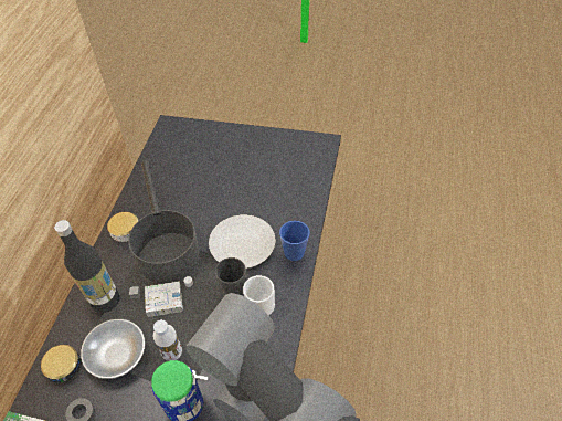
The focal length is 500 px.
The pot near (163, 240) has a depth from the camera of 1351 millimeters.
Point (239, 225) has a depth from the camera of 1376 millimeters.
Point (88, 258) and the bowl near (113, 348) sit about 236 millimeters from each other.
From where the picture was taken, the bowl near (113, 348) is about 1143 millimeters away.
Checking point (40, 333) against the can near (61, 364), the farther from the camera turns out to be point (40, 333).
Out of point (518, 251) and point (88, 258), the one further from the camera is point (518, 251).
